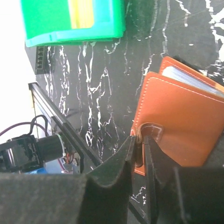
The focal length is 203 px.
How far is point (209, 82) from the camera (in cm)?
16.7
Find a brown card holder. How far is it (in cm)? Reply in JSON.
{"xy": [187, 121], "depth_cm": 15.9}
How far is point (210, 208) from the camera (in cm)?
3.0
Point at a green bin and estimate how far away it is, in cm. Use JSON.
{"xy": [46, 21], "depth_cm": 31.1}
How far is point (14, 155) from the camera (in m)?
0.425
